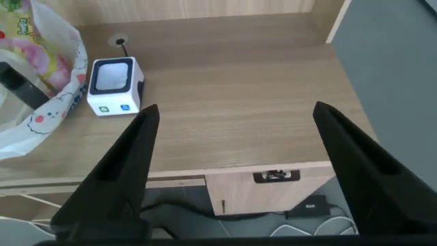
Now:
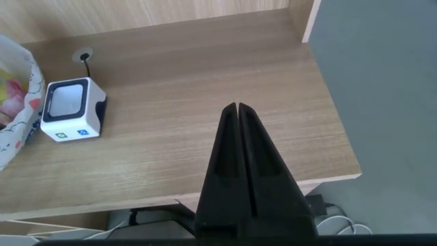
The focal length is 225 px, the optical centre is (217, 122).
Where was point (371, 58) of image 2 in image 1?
[372, 71]
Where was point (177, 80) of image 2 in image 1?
[210, 68]
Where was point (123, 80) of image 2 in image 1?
[159, 65]
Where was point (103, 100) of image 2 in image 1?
[142, 80]
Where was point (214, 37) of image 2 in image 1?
[243, 33]
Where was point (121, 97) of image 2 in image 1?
[158, 80]
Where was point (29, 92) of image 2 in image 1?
[75, 67]
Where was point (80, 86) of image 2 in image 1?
[125, 64]
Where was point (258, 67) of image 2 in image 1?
[286, 62]
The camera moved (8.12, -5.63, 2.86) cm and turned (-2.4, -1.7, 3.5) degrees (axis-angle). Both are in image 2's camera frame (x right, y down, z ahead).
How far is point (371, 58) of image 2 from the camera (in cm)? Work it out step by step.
Same point in image 1: (372, 71)
Lens distortion: small
Without the rotation = (372, 71) rotated by (2.4, 1.7, -3.5) degrees = (380, 50)
Shift in x = 380 - 371 = 9 px, too small to triangulate
Estimated depth ≈ 136.7 cm
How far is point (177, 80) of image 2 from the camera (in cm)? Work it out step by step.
Same point in image 1: (210, 68)
Lens distortion: small
Without the rotation = (210, 68) rotated by (2.4, 1.7, -3.5) degrees = (213, 58)
Shift in x = 213 - 177 = 36 px
Pixels from centre = 213 - 217 = -4 px
Depth = (focal length * move right - pixels from centre * move ahead) / shift = (225 * 8.12 - (-4) * 2.86) / 36 = (1827 - (-11.44)) / 36 = 1838.44 / 36 = 51.1 cm
